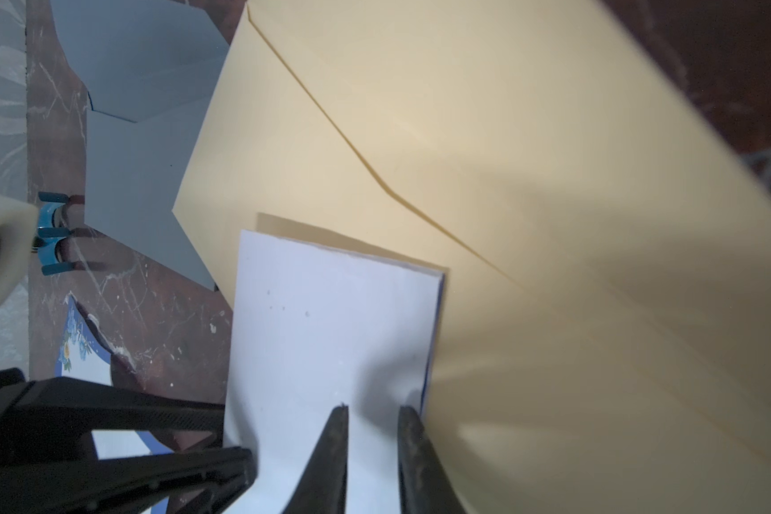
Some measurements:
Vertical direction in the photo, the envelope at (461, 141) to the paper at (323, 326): down.
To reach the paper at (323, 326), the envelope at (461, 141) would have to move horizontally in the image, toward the left.
